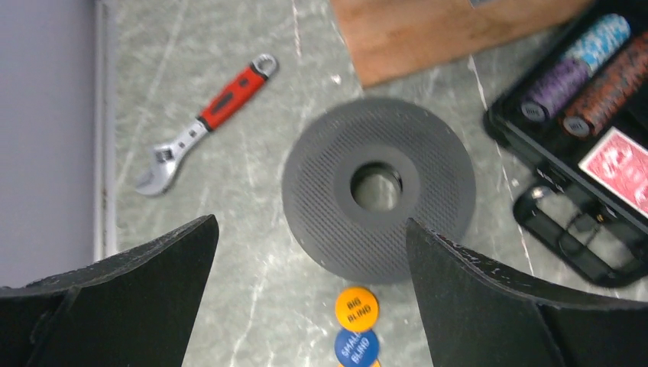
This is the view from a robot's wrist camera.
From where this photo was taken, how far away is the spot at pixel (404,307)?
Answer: 37.7 centimetres.
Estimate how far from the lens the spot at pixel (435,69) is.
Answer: 43.3 centimetres.
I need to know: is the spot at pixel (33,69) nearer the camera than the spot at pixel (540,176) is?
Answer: Nope.
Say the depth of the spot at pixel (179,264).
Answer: 11.1 centimetres.
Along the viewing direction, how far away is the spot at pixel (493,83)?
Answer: 42.1 centimetres.
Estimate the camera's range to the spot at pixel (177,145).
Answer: 43.9 centimetres.
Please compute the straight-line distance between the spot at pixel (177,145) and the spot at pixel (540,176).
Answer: 44.0 centimetres.
